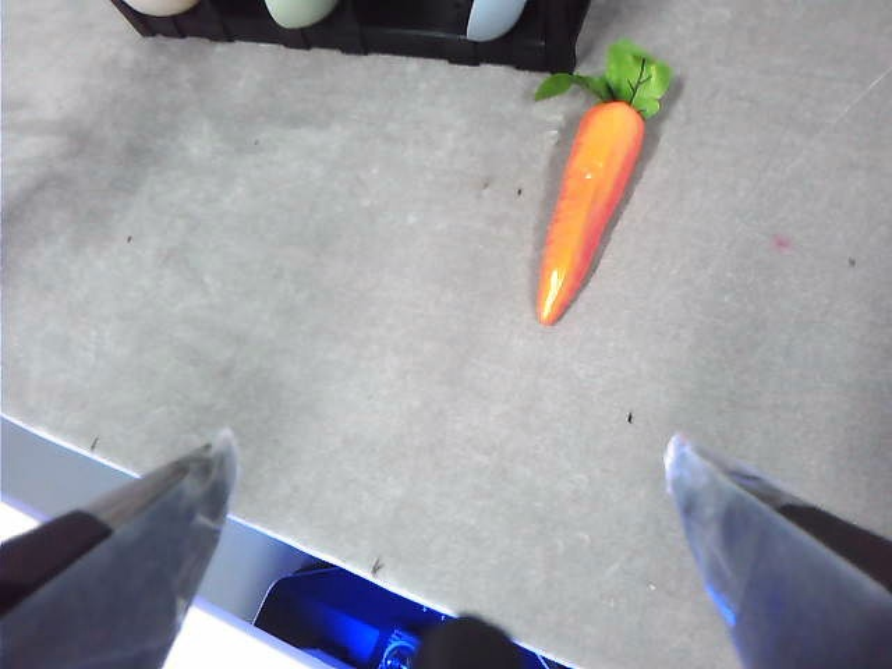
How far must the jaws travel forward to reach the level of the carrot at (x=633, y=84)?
0.304 meters.
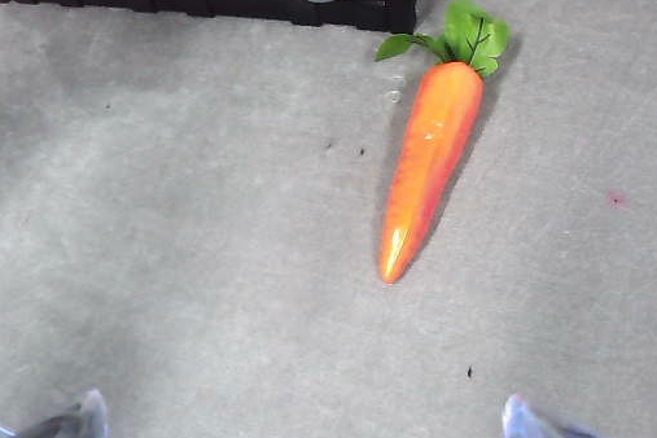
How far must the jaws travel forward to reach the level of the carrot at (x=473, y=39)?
0.287 meters.
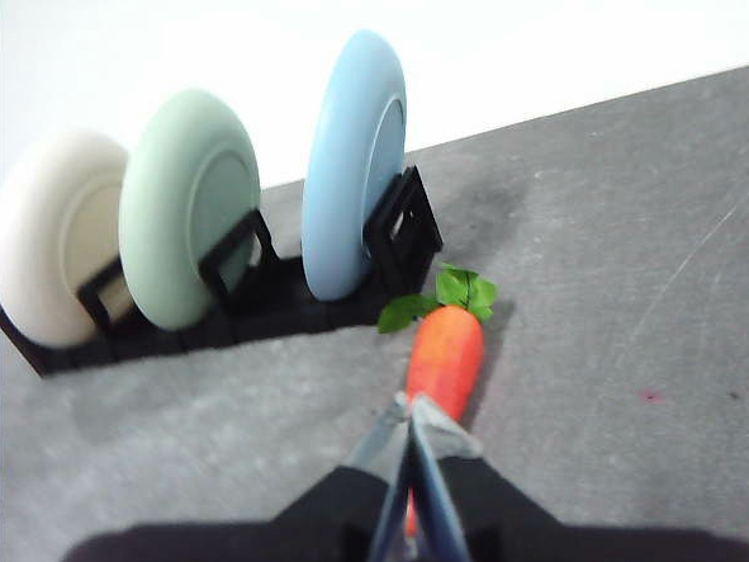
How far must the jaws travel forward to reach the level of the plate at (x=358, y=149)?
0.249 meters.
